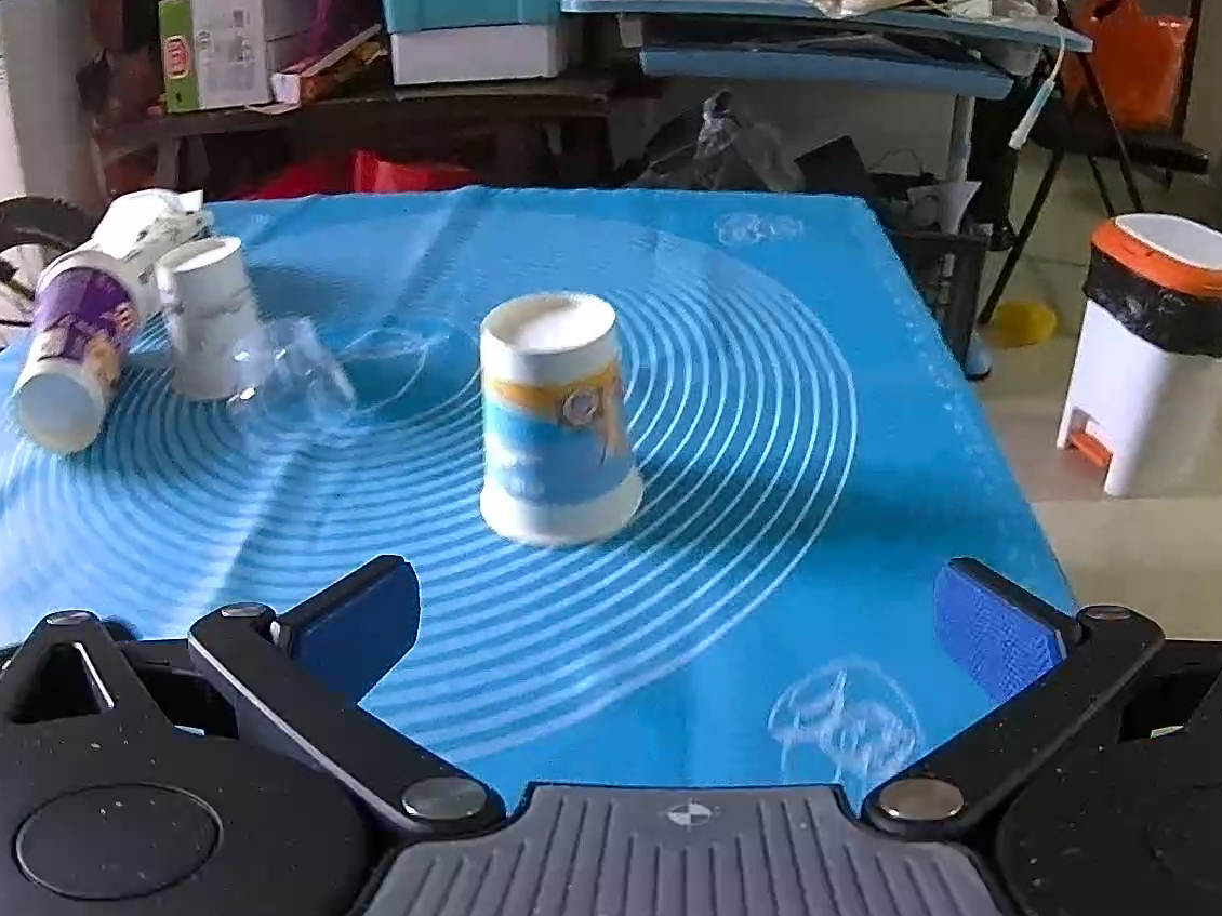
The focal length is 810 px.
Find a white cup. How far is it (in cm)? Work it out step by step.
Pixel: (561, 466)
Edge pixels: (562, 294), (562, 544)
Size in the image = 544 − 294 = 250 px
Real size ≈ 9.4 cm
Distance = focal length × real size ÷ size in the image = 810 × 9.4 ÷ 250 = 30.5 cm
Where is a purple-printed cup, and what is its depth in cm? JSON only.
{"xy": [87, 295], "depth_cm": 36.2}
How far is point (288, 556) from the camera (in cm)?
28.7
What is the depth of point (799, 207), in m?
0.662
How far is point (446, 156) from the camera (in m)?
1.217
